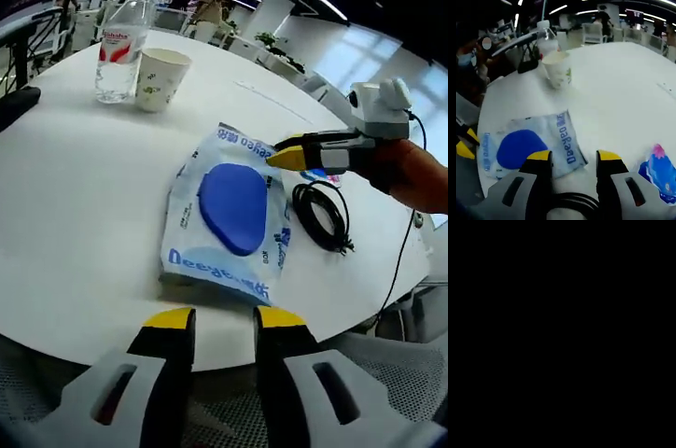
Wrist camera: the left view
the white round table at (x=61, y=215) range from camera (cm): 11.8
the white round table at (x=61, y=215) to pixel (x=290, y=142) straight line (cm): 27.1
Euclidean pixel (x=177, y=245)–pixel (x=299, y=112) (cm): 61.3
